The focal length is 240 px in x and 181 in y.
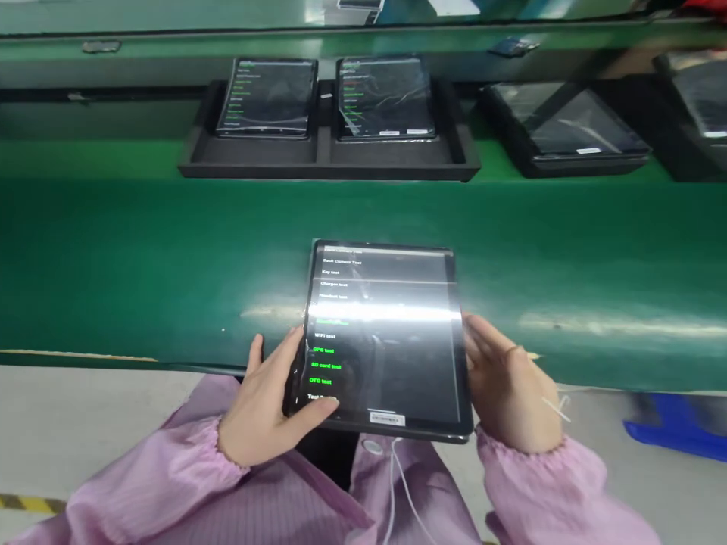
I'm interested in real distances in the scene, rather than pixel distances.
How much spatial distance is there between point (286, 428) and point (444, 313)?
0.670ft

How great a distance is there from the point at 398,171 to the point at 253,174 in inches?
8.26

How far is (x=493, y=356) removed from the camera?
0.28 meters

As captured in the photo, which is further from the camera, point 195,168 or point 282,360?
point 195,168

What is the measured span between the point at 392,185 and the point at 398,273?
0.18m

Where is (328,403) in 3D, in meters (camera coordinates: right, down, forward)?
(-0.028, 0.134, 0.185)

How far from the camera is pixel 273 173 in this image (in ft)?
1.07

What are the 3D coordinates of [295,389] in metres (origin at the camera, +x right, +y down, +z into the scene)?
(-0.065, 0.151, 0.222)

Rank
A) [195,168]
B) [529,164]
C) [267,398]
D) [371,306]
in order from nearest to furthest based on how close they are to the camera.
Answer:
[267,398] < [371,306] < [195,168] < [529,164]

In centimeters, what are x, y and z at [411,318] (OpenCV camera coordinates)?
(4.5, 6.3, 27.3)

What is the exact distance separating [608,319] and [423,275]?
8.78 inches

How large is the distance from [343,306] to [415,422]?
0.15 meters

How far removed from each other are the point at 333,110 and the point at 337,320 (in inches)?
18.05

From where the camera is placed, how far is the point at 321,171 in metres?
0.35

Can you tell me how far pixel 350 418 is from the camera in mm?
224

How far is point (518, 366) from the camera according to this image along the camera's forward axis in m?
0.24

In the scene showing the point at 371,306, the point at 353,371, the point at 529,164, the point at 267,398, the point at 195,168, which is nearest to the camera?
the point at 267,398

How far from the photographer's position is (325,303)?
0.26 meters

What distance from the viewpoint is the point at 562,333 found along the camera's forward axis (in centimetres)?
34.7

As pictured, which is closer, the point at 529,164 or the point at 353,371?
the point at 353,371

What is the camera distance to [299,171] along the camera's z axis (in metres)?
0.34

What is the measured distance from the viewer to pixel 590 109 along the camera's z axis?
0.50 metres

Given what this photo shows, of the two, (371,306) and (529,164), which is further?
(529,164)
